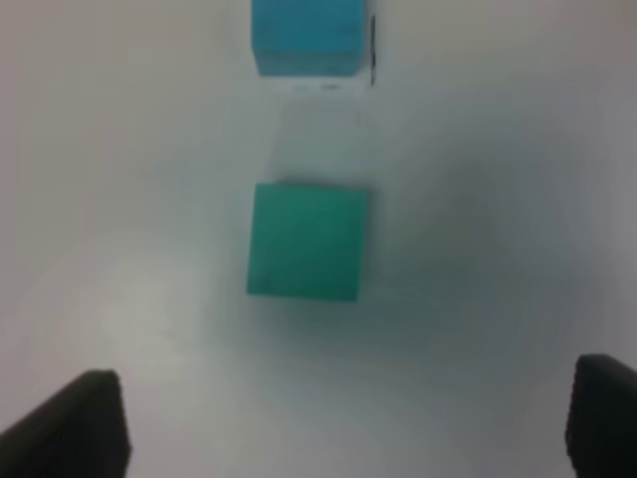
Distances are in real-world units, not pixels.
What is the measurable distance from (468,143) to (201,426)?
0.535 ft

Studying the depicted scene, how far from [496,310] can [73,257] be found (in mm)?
177

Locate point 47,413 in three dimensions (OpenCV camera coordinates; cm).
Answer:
(-4.4, 2.8, 9.8)

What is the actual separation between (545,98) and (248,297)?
154 mm

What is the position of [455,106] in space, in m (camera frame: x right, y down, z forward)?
(0.058, -0.058, 0.263)

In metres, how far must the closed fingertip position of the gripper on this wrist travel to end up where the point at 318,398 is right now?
0.137

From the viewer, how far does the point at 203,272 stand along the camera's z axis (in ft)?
0.828

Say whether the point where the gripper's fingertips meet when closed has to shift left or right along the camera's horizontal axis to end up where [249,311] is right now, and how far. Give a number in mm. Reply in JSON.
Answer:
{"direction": "left", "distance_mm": 32}

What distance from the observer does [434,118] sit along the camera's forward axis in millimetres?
262

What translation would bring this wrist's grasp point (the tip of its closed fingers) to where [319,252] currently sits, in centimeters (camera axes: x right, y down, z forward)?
(-0.3, -2.5, 10.1)

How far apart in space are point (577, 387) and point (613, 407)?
0.046 feet

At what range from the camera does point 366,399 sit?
9.97 inches

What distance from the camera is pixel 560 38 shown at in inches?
10.54

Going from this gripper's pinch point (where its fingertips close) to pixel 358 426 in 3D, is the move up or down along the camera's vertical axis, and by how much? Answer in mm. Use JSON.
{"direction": "down", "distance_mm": 48}

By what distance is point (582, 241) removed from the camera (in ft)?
0.859

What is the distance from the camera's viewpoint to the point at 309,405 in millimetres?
252

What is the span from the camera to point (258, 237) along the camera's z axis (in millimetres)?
220

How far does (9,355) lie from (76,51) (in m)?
0.128

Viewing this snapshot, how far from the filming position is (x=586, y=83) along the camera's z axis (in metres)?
0.267

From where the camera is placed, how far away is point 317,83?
0.260m

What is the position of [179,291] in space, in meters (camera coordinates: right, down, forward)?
(-0.058, 0.021, 0.251)

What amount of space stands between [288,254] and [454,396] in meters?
0.097
